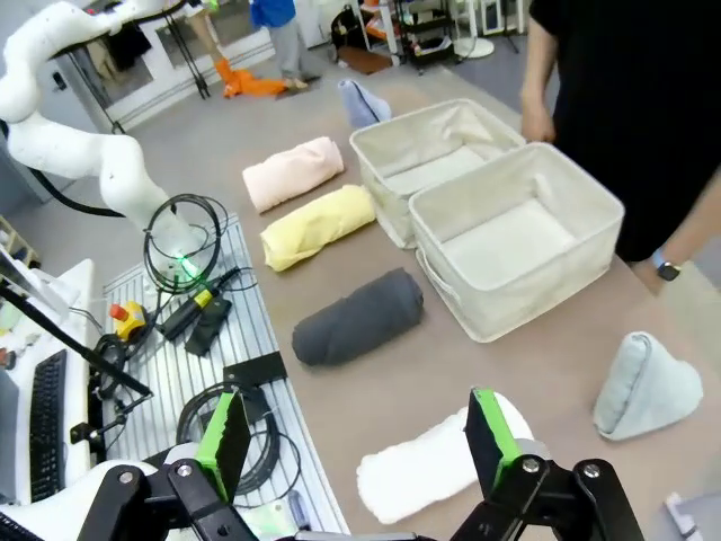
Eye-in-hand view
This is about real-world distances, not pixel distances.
Euclidean point [593, 265]–point [513, 56]: 302 cm.
farther item, point [321, 440] vs point [30, 255]: Point [30, 255].
point [513, 56] camera distance: 283 cm.
real distance point [30, 255] to point [495, 304]: 376 cm.
